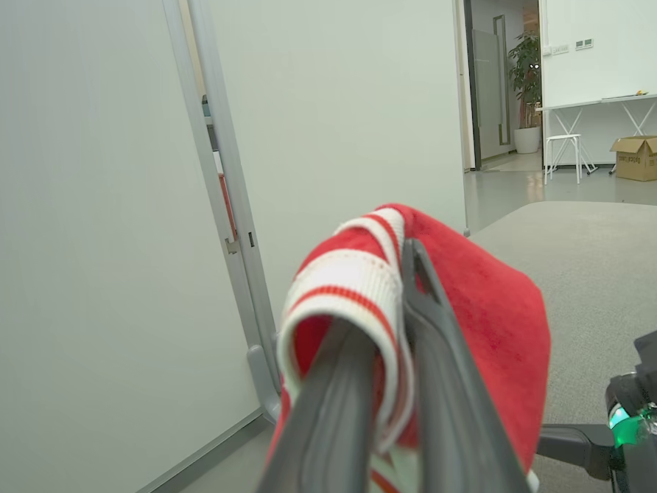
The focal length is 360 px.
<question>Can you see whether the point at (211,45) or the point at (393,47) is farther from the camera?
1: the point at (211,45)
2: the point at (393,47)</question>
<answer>2: the point at (393,47)</answer>
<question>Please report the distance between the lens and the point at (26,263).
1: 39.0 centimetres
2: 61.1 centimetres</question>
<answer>2: 61.1 centimetres</answer>
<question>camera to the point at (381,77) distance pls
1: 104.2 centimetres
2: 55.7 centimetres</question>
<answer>1: 104.2 centimetres</answer>
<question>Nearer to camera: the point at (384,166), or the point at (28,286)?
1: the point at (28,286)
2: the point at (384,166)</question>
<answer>1: the point at (28,286)</answer>
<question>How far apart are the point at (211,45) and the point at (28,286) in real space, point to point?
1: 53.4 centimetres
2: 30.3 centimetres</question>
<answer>1: 53.4 centimetres</answer>
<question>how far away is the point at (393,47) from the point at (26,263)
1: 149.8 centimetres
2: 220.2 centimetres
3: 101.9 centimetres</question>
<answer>3: 101.9 centimetres</answer>
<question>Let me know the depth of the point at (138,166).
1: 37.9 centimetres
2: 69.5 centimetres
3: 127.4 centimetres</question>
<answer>2: 69.5 centimetres</answer>
